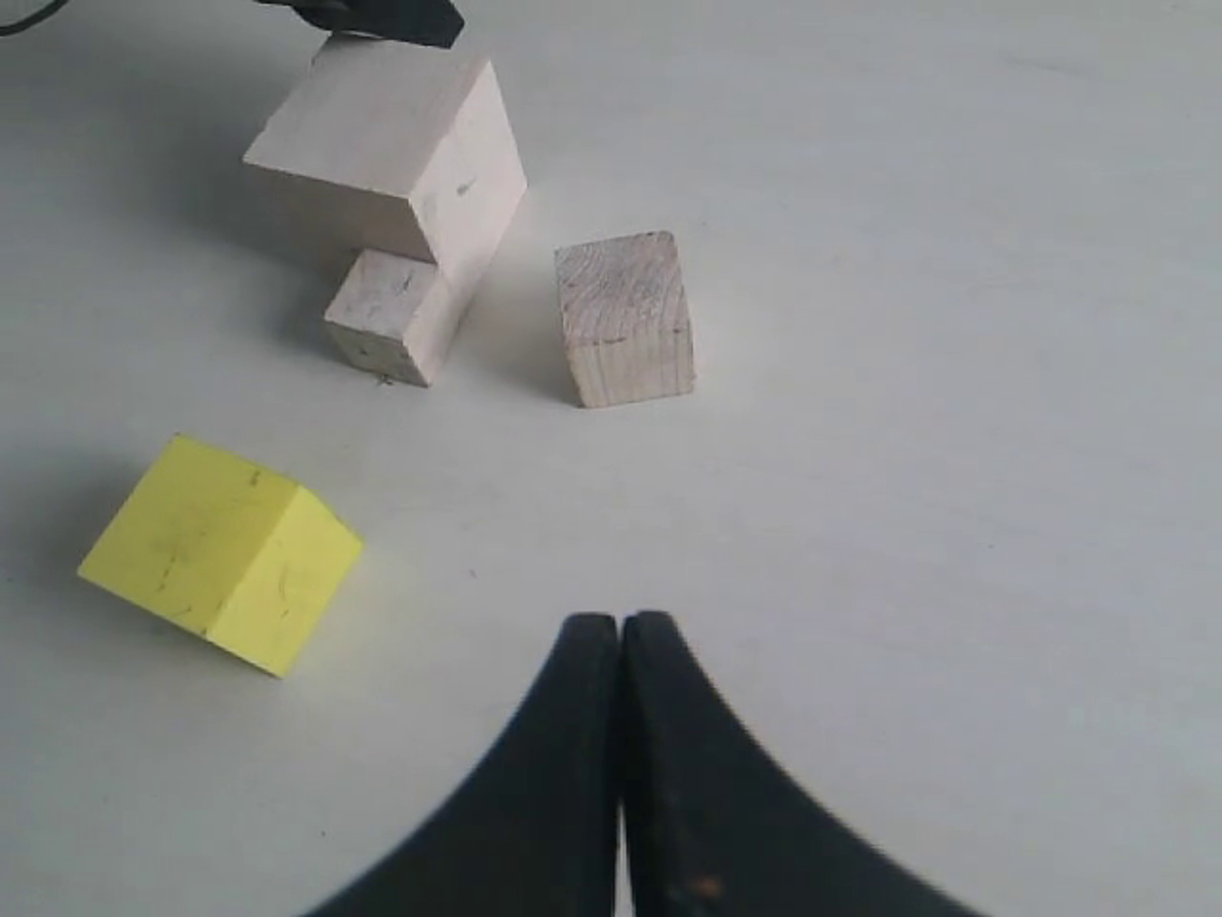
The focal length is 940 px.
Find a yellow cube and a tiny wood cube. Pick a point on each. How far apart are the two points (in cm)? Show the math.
Yellow cube: pixel (218, 543), depth: about 33.0 cm
Tiny wood cube: pixel (621, 285), depth: about 37.1 cm
Offset in the image plane: about 17.1 cm
Depth offset = 37.1 - 33.0 = 4.1 cm
Distance = sqrt(offset in the image plane^2 + depth offset^2) = sqrt(17.1^2 + 4.1^2) = 17.6 cm
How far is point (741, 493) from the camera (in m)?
0.377
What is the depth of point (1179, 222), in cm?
40.9
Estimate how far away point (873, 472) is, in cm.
37.3
